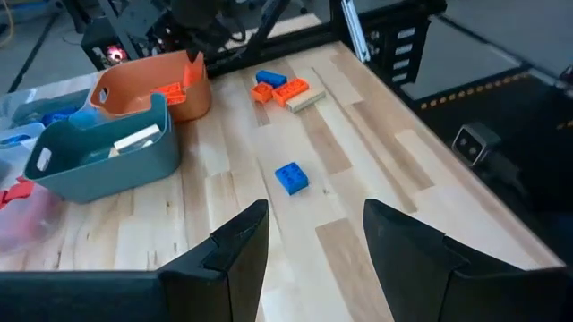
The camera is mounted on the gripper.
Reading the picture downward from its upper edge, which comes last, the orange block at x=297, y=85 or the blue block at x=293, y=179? the blue block
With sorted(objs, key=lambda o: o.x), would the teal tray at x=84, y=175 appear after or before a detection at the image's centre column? before
